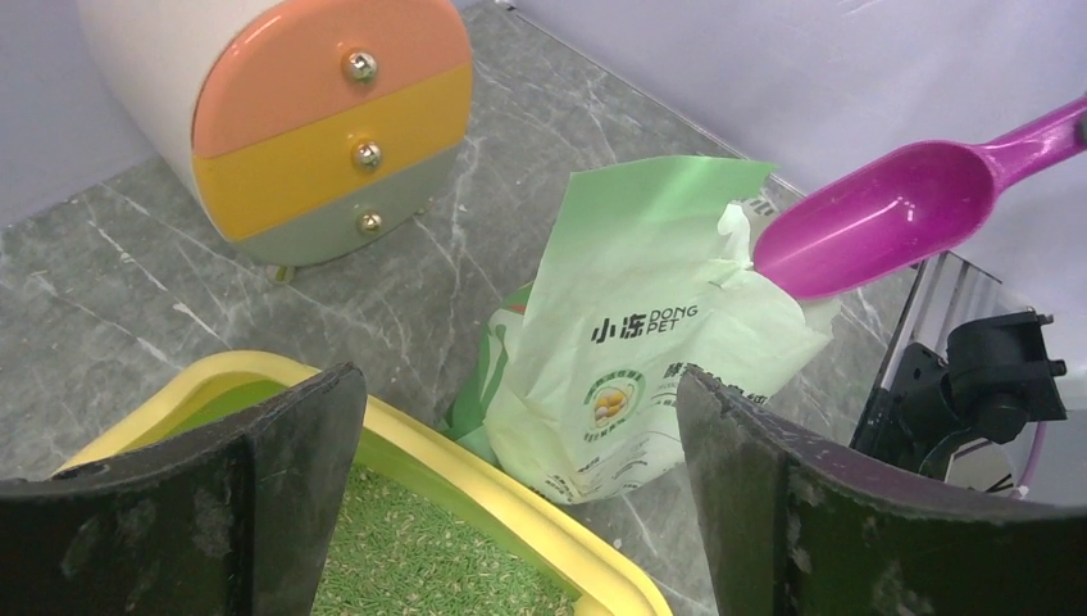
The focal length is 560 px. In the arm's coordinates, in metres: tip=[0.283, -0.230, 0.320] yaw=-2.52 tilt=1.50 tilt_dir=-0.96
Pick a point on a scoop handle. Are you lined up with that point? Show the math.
Scoop handle: pixel (1047, 140)
Going straight down, the gripper lands at: (456, 569)
Error right in the image ~ 0.242 m
Error up in the image ~ 0.143 m
Image right, in the arm's axes = (cos(yaw), sin(yaw)) = (cos(-2.52), sin(-2.52)) = (-0.813, -0.582)
Image up, in the arm's axes = (-sin(yaw), cos(yaw)) = (0.582, -0.813)
Move = error right * image right + error up * image up = 0.242 * (-0.813, -0.582) + 0.143 * (0.582, -0.813) = (-0.114, -0.257) m
Goal = tip + move = (0.283, -0.230) + (-0.114, -0.257) = (0.169, -0.487) m
Distance to move = sqrt((-0.114)**2 + (-0.257)**2) = 0.281 m
Lined up (within 0.02 m)? 0.281 >= 0.02, so no
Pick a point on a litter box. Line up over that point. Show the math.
Litter box: pixel (239, 377)
Going straight down, the gripper lands at: (456, 569)
Error right in the image ~ -0.130 m
Error up in the image ~ 0.065 m
Image right, in the arm's axes = (cos(yaw), sin(yaw)) = (cos(-2.52), sin(-2.52)) = (-0.813, -0.582)
Image up, in the arm's axes = (-sin(yaw), cos(yaw)) = (0.582, -0.813)
Move = error right * image right + error up * image up = -0.130 * (-0.813, -0.582) + 0.065 * (0.582, -0.813) = (0.144, 0.023) m
Goal = tip + move = (0.283, -0.230) + (0.144, 0.023) = (0.427, -0.207) m
Distance to move = sqrt(0.144**2 + 0.023**2) = 0.146 m
Lined up before moving (within 0.02 m)? 0.146 >= 0.02, so no
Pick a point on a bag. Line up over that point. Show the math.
Bag: pixel (646, 300)
Going straight down, the gripper lands at: (456, 569)
Error right in the image ~ 0.072 m
Error up in the image ~ 0.091 m
Image right, in the arm's axes = (cos(yaw), sin(yaw)) = (cos(-2.52), sin(-2.52)) = (-0.813, -0.582)
Image up, in the arm's axes = (-sin(yaw), cos(yaw)) = (0.582, -0.813)
Move = error right * image right + error up * image up = 0.072 * (-0.813, -0.582) + 0.091 * (0.582, -0.813) = (-0.006, -0.116) m
Goal = tip + move = (0.283, -0.230) + (-0.006, -0.116) = (0.277, -0.346) m
Distance to move = sqrt((-0.006)**2 + (-0.116)**2) = 0.116 m
Lined up before moving (within 0.02 m)? 0.116 >= 0.02, so no
